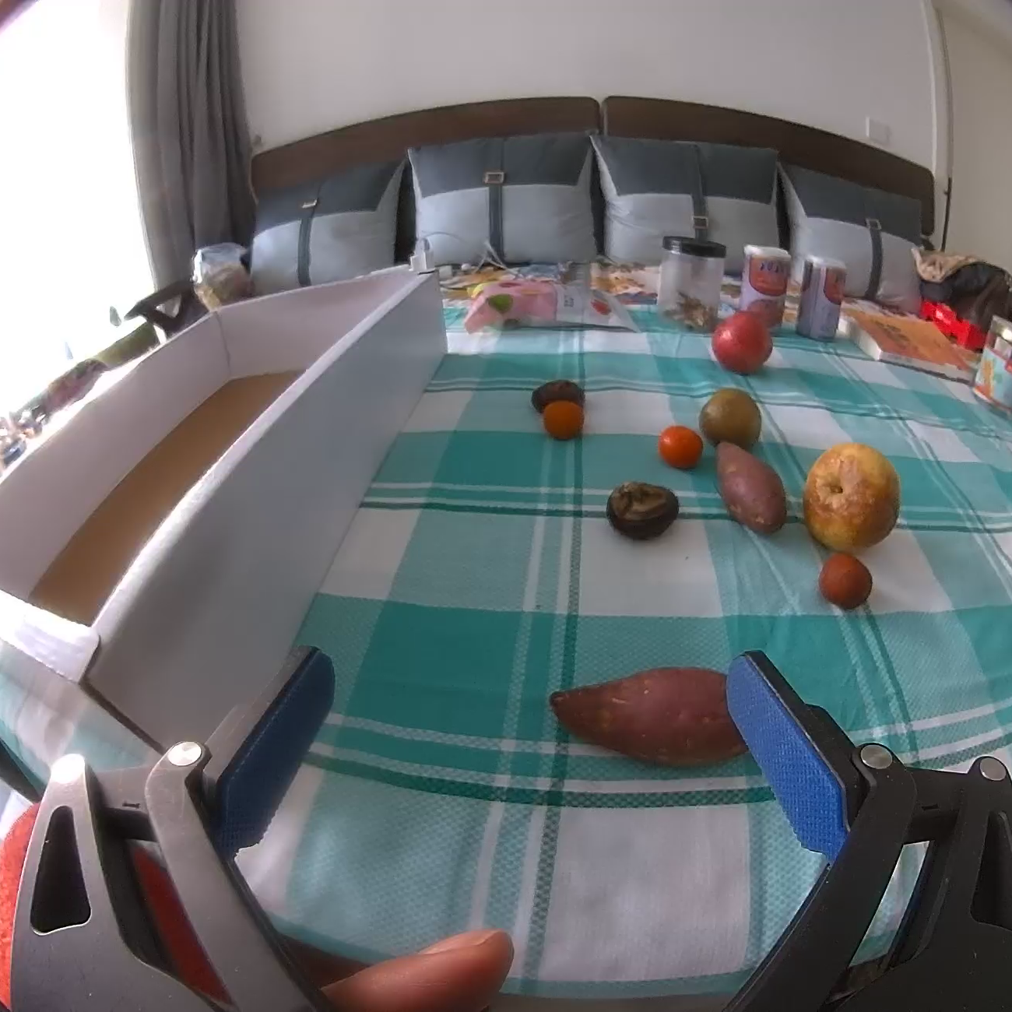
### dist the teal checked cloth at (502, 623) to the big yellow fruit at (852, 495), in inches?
about 8.1 inches

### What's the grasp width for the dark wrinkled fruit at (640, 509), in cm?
about 4.1 centimeters

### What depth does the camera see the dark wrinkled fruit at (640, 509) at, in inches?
about 10.5 inches

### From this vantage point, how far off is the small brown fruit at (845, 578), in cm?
about 21.2 centimeters

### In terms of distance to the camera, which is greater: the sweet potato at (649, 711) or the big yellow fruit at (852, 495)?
the big yellow fruit

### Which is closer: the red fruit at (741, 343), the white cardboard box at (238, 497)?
the white cardboard box

